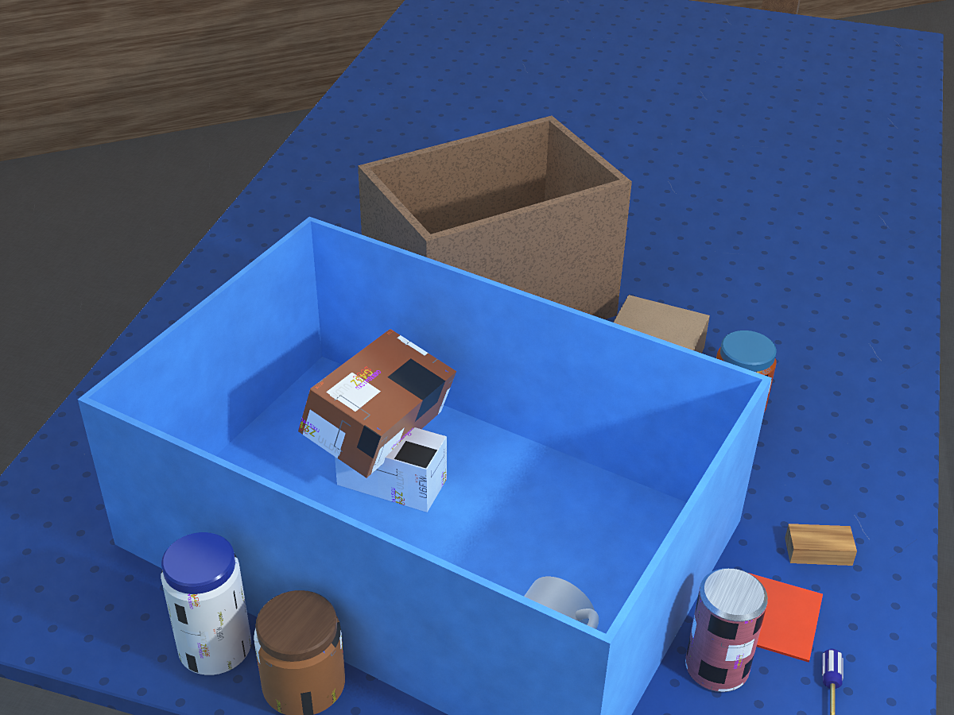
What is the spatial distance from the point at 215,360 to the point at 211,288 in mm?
363

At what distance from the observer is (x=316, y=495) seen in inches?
57.10

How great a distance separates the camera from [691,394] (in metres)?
1.35

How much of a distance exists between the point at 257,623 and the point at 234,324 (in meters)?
0.40

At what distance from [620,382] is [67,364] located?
1.84 m

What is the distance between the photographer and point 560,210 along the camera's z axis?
1.56 m

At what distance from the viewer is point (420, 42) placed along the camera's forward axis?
240.8cm

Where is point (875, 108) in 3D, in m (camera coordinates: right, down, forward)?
(0.725, -0.453, 2.224)

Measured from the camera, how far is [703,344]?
1.67m

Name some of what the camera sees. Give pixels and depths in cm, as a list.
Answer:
- jar (300, 653): 115.5 cm
- box (375, 401): 137.9 cm

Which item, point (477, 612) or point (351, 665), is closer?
point (477, 612)

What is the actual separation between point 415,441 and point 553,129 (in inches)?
21.26

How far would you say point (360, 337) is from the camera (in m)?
1.59

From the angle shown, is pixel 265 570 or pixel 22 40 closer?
pixel 265 570

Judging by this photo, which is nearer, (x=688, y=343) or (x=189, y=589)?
(x=189, y=589)

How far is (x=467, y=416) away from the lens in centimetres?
156.1

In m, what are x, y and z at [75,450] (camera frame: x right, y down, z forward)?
(-0.494, 0.115, 1.507)

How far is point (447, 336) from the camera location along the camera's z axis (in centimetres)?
150.2
